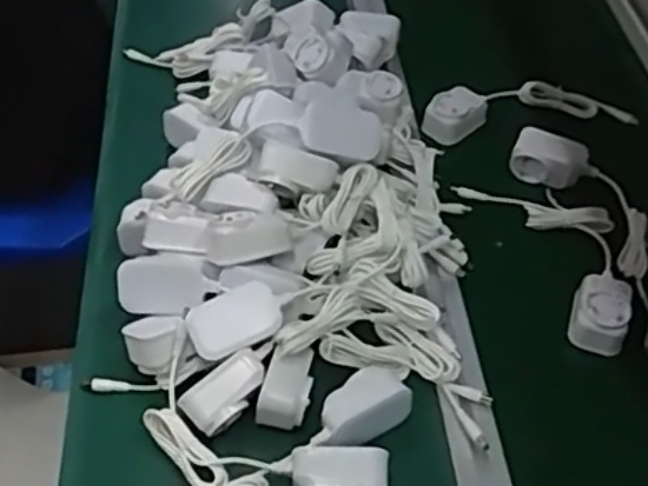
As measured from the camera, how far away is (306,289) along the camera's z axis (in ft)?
2.116

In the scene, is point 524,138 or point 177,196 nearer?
point 177,196

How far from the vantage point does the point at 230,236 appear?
0.642 meters

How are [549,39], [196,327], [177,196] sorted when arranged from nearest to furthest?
[196,327], [177,196], [549,39]

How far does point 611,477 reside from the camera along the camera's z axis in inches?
27.38

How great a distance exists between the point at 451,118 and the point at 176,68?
311 millimetres

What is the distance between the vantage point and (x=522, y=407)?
0.744 meters

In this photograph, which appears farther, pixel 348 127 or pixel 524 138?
pixel 524 138

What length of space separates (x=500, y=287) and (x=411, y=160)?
0.150m

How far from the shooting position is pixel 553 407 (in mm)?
728

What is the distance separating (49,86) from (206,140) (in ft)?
2.026

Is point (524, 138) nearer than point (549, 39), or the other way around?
point (524, 138)

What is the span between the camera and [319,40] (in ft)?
2.673

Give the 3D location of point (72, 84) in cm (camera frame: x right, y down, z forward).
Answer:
(-39.9, -25.1, 127.0)

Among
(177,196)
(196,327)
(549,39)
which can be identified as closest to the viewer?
(196,327)

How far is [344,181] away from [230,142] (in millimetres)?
108

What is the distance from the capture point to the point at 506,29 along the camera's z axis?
3.732 ft

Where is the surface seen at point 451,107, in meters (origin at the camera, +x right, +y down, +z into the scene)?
(0.132, -0.141, 0.842)

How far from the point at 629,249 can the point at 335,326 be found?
308 millimetres

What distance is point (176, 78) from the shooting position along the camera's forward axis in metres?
0.898

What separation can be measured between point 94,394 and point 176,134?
0.962 ft

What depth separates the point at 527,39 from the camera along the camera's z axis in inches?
44.30

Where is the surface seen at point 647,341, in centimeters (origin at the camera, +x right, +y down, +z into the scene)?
(27.9, 8.5, 70.7)
